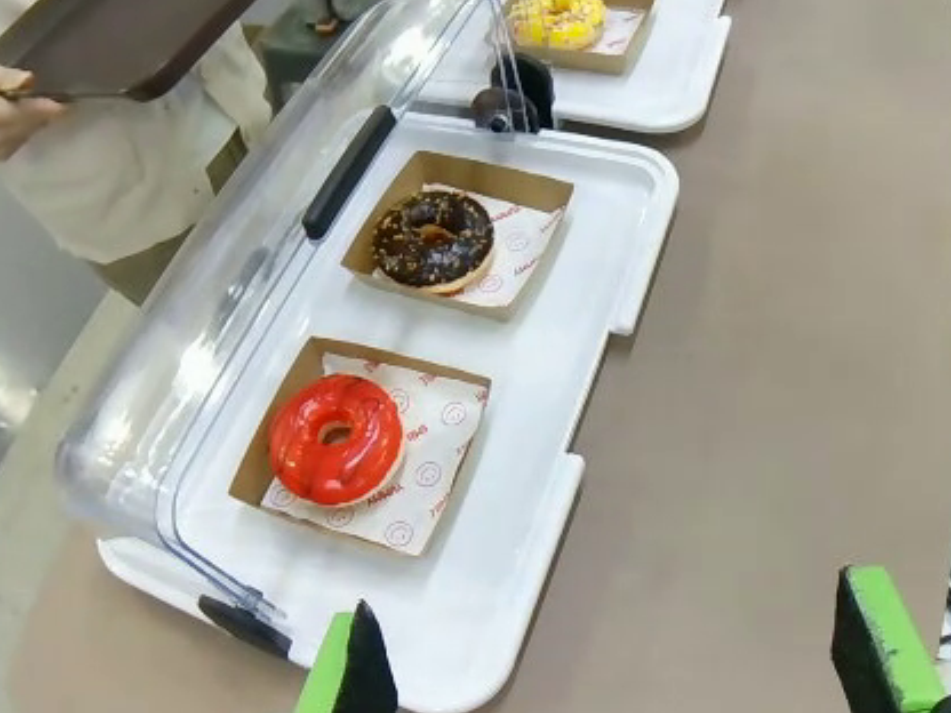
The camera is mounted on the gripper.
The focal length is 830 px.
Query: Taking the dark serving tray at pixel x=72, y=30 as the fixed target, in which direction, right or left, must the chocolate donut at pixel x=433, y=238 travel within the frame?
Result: left
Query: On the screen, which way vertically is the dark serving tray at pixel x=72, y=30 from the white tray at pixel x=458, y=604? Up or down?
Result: up
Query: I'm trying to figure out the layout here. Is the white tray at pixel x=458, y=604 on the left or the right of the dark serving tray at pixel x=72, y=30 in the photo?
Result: right
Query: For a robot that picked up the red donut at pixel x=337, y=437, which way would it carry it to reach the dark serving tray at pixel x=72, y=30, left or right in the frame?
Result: left
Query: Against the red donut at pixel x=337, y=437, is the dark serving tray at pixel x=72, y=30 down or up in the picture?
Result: up
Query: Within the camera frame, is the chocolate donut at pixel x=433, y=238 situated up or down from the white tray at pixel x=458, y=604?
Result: up
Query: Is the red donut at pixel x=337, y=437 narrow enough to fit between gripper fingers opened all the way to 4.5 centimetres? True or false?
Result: false
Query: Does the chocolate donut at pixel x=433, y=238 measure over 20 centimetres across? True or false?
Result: false
